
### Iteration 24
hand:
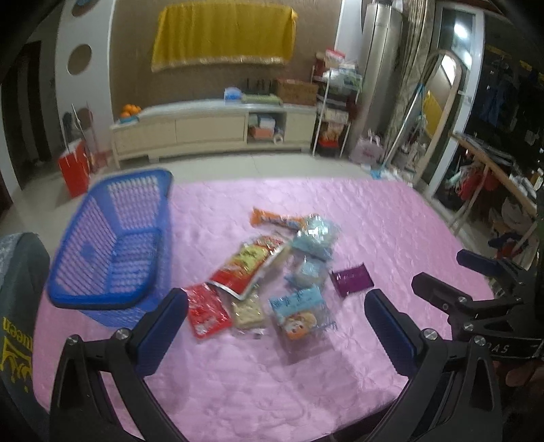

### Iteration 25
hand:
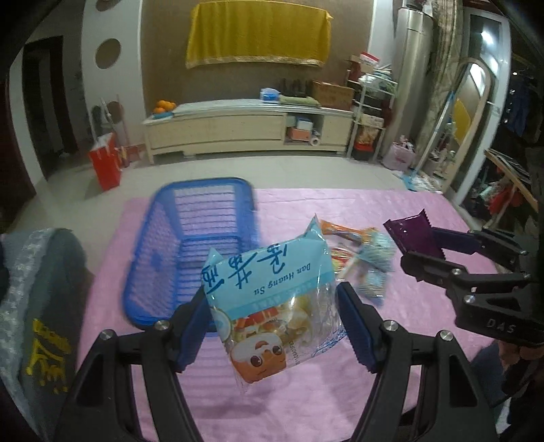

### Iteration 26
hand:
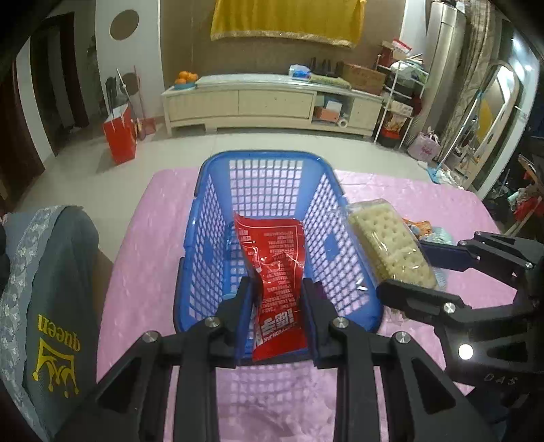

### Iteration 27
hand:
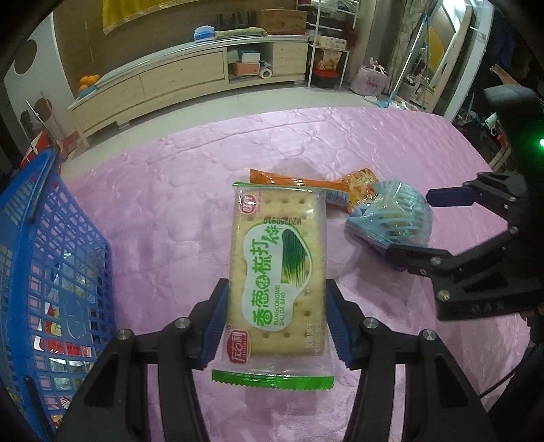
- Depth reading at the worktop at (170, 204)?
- 22.0 cm.
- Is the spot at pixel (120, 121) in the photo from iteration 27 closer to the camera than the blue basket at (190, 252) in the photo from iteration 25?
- No.
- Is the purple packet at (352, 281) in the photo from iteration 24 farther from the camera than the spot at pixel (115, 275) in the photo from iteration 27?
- Yes.
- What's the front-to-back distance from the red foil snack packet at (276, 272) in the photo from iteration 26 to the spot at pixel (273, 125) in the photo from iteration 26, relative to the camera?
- 126.5 cm.
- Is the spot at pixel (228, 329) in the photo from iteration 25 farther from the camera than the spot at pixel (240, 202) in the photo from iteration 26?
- No.
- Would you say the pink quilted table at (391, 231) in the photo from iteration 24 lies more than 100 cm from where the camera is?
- No.
